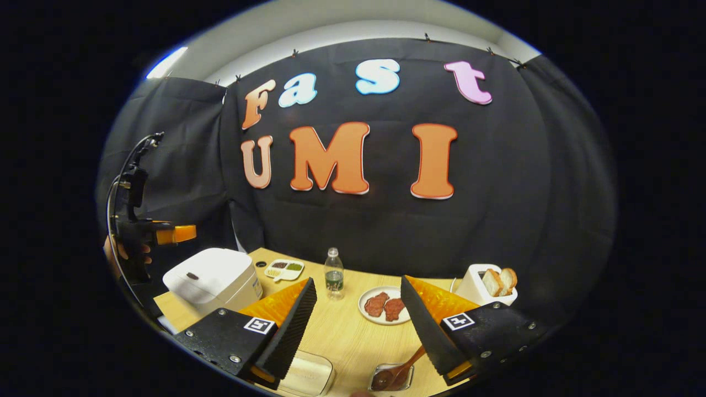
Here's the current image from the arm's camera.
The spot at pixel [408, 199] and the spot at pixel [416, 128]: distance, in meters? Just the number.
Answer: 0.303
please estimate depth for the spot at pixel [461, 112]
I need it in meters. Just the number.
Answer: 0.499
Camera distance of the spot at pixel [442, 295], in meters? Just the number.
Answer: 0.097
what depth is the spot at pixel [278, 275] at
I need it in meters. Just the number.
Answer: 0.629
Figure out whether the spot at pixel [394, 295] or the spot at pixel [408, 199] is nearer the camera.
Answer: spot at pixel [394, 295]
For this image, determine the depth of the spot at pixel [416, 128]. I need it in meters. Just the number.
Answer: 0.568
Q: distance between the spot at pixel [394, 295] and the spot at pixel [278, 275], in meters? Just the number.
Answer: 0.464
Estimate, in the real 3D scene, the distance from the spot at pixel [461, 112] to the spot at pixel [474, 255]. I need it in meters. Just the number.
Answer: 0.644
